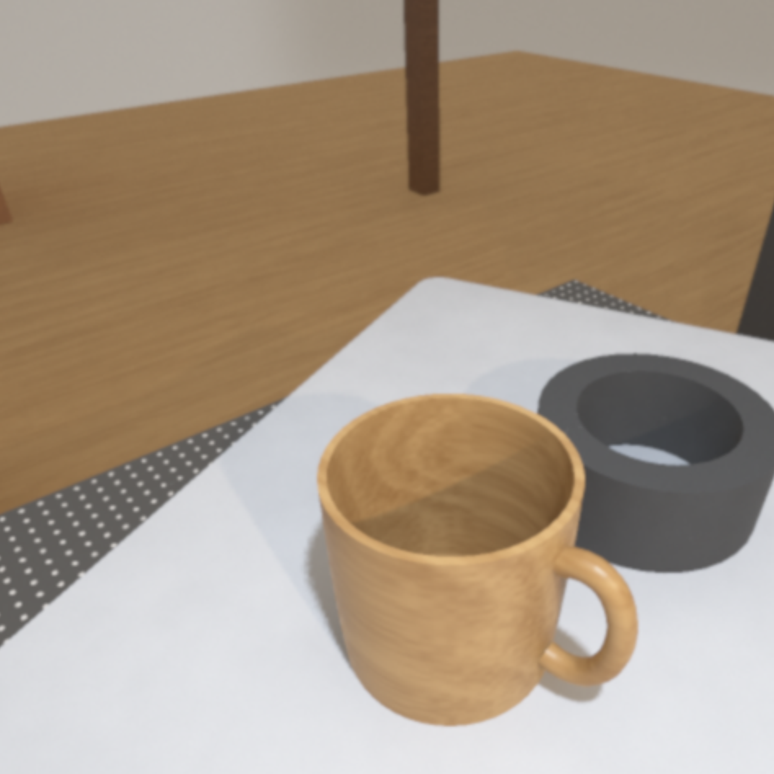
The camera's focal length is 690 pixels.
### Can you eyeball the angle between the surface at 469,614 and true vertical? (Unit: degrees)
0

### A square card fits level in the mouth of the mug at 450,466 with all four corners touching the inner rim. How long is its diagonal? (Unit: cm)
8.2

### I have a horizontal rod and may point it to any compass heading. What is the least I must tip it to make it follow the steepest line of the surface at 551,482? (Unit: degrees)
90

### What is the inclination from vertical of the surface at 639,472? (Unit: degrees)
90

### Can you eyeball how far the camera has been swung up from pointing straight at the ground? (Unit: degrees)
57

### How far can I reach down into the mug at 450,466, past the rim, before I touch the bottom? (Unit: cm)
8.3

